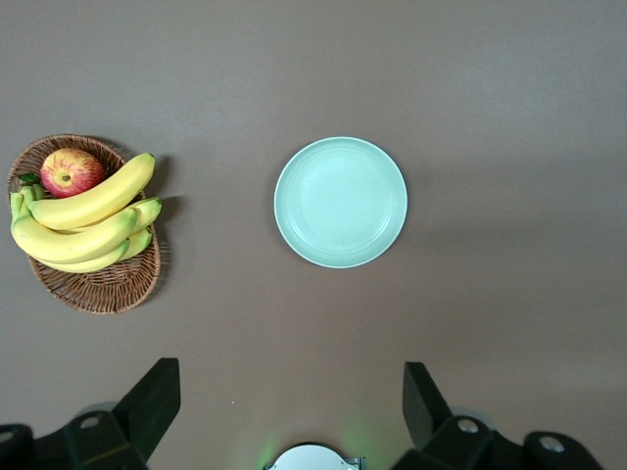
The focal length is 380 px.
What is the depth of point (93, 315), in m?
0.642
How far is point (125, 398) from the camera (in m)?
0.117
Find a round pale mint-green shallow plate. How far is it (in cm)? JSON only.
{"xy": [340, 193], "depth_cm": 58.5}
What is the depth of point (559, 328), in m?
0.649
